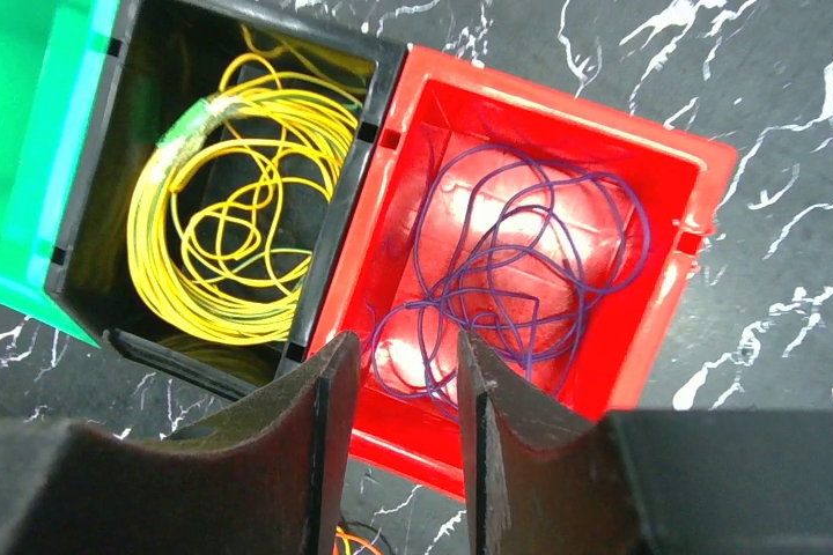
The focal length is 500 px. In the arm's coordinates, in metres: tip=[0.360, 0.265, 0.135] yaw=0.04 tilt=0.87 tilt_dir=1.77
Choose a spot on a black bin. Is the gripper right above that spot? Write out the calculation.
Black bin: at (176, 41)
Spot straight below the gripper: (452, 313)
Gap right in the image ≈ -0.117 m
Gap up in the image ≈ 0.126 m
Image right, in the arm's axes = (cos(yaw), sin(yaw)) = (cos(0.04), sin(0.04)) = (0.999, 0.040)
Image up, in the arm's axes = (-sin(yaw), cos(yaw)) = (-0.040, 0.999)
Move = gap right × image right + gap up × image up = -0.117 × (0.999, 0.040) + 0.126 × (-0.040, 0.999) = (-0.122, 0.121) m
Target = tip + move = (0.360, 0.265) + (-0.122, 0.121) = (0.238, 0.386) m
Length of the move = √((-0.122)² + 0.121²) = 0.172 m
Lined up (within 0.02 m)? 0.172 ≥ 0.02, so no
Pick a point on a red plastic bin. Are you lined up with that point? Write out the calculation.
Red plastic bin: at (462, 106)
Spot straight below the gripper: (452, 313)
Gap right in the image ≈ 0.012 m
Gap up in the image ≈ 0.088 m
Image right, in the arm's axes = (cos(yaw), sin(yaw)) = (cos(0.04), sin(0.04)) = (0.999, 0.040)
Image up, in the arm's axes = (-sin(yaw), cos(yaw)) = (-0.040, 0.999)
Move = gap right × image right + gap up × image up = 0.012 × (0.999, 0.040) + 0.088 × (-0.040, 0.999) = (0.008, 0.088) m
Target = tip + move = (0.360, 0.265) + (0.008, 0.088) = (0.368, 0.353) m
Length of the move = √(0.008² + 0.088²) = 0.088 m
Lined up (within 0.02 m)? 0.088 ≥ 0.02, so no
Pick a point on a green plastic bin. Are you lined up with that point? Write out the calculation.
Green plastic bin: at (23, 49)
Spot straight below the gripper: (452, 313)
Gap right in the image ≈ -0.237 m
Gap up in the image ≈ 0.147 m
Image right, in the arm's axes = (cos(yaw), sin(yaw)) = (cos(0.04), sin(0.04)) = (0.999, 0.040)
Image up, in the arm's axes = (-sin(yaw), cos(yaw)) = (-0.040, 0.999)
Move = gap right × image right + gap up × image up = -0.237 × (0.999, 0.040) + 0.147 × (-0.040, 0.999) = (-0.243, 0.137) m
Target = tip + move = (0.360, 0.265) + (-0.243, 0.137) = (0.117, 0.402) m
Length of the move = √((-0.243)² + 0.137²) = 0.279 m
Lined up (within 0.02 m)? 0.279 ≥ 0.02, so no
